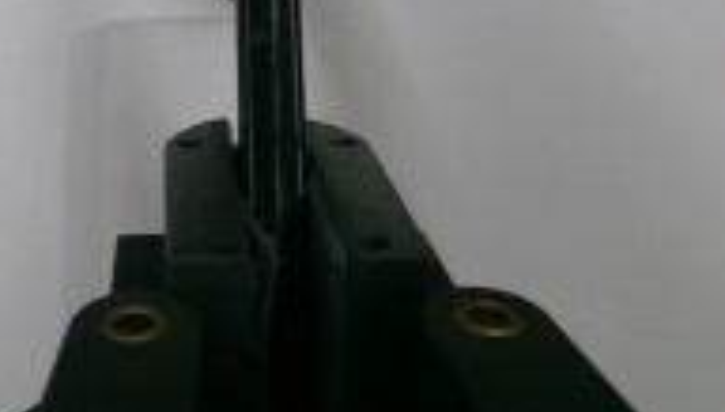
| greater camera distance (the point at x=307, y=217, the point at x=156, y=379) | The point at x=307, y=217. |
| greater camera distance (the point at x=530, y=92, the point at x=171, y=372) | The point at x=530, y=92. |
| the point at x=485, y=398 to the point at x=156, y=379 straight line | 2.5 cm. |
